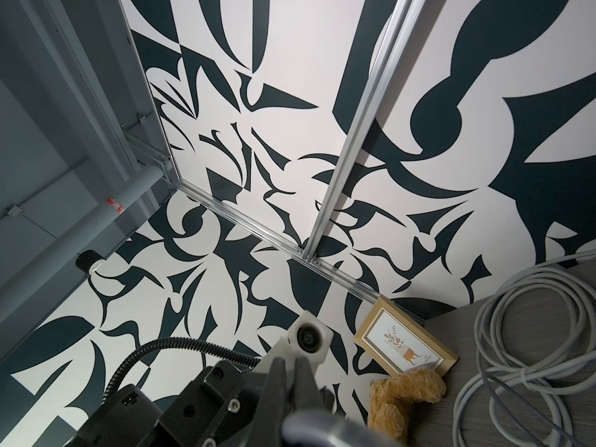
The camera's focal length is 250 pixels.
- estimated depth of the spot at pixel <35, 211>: 2.15 metres
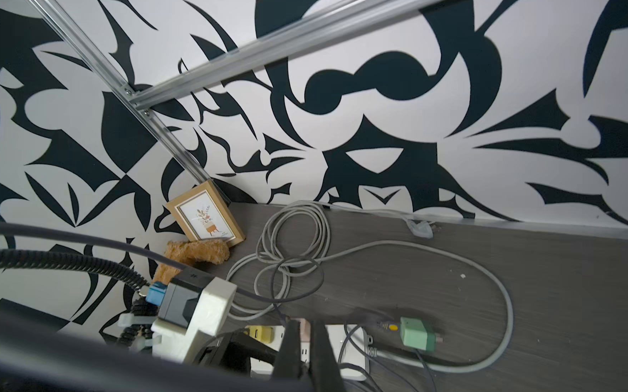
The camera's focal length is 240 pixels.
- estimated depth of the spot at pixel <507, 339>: 0.37 metres
